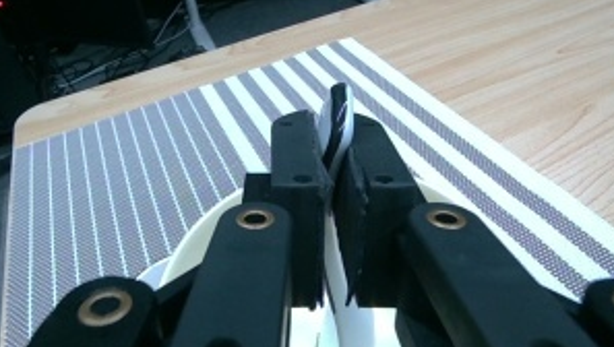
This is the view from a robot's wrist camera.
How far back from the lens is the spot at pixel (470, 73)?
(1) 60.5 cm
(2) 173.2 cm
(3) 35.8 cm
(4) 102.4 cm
(3)
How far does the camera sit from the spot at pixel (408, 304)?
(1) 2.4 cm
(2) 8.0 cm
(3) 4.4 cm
(2)
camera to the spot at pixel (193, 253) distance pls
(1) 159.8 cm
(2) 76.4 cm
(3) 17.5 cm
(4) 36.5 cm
(3)
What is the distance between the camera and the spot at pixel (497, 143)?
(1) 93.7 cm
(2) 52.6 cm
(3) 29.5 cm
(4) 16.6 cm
(3)
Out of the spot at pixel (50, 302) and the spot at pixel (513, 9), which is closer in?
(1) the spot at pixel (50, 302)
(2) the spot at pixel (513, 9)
(1)
